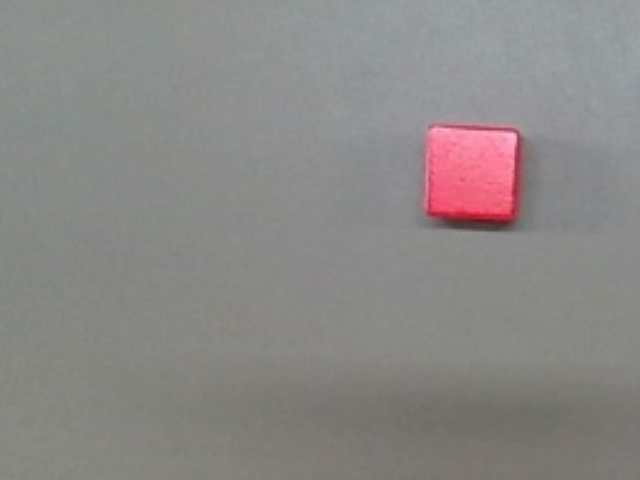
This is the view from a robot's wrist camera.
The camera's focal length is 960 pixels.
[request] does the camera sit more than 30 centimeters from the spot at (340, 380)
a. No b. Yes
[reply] b
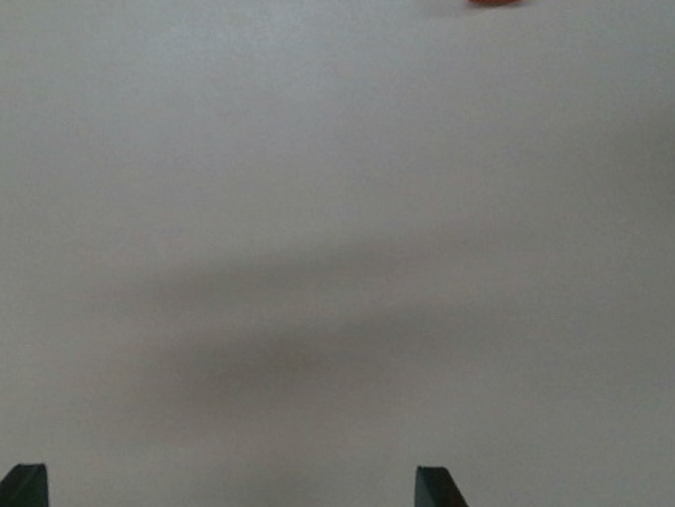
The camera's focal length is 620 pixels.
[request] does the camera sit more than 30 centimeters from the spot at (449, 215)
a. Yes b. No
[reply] a
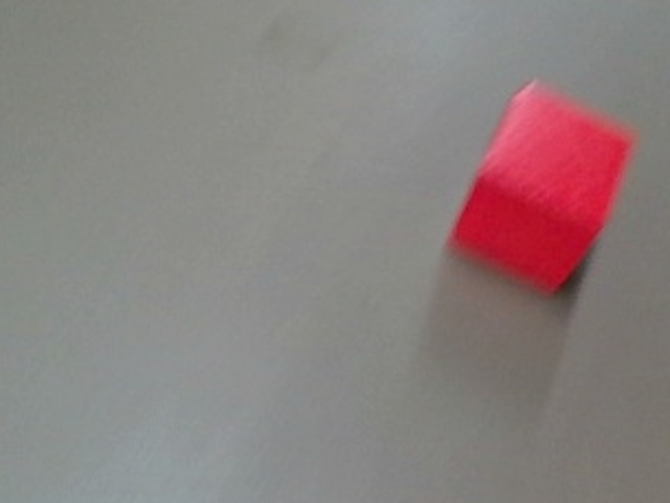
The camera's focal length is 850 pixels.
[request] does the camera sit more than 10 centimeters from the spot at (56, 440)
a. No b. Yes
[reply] b
